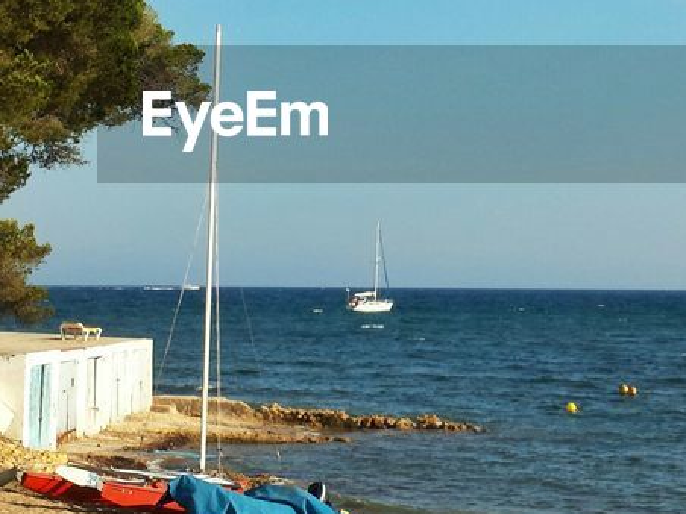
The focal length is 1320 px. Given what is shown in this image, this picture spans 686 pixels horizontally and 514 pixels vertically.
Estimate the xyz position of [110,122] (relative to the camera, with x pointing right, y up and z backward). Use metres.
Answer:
(-5.17, 3.02, -29.40)

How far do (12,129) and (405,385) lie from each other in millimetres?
30356

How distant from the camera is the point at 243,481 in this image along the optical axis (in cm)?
2142

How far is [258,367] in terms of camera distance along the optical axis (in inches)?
2509

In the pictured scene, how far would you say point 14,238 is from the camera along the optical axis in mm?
38769

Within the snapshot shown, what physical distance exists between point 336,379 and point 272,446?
80.9 ft

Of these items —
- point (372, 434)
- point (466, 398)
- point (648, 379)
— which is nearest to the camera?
point (372, 434)

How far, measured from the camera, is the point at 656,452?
3379 centimetres

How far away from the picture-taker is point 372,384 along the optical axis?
181 ft

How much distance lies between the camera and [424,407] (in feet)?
151

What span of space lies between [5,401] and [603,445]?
56.0 feet

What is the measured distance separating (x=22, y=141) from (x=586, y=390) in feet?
99.5

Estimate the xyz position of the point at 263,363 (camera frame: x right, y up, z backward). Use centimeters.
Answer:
(-392, -518, -6663)

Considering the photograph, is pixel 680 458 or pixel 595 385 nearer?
pixel 680 458

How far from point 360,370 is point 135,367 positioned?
98.2ft

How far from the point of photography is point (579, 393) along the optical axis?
51841mm

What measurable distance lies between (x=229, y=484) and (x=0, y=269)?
20.9 meters

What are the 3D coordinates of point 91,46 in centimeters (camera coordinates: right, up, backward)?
(-499, 420, -2614)

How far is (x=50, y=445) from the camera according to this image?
26.0 metres

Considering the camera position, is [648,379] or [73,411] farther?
[648,379]

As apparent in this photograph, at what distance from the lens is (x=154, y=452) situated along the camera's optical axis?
90.8 ft

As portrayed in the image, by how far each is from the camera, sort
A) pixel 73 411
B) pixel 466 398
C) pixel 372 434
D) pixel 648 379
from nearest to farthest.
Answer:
pixel 73 411, pixel 372 434, pixel 466 398, pixel 648 379

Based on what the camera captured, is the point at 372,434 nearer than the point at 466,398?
Yes
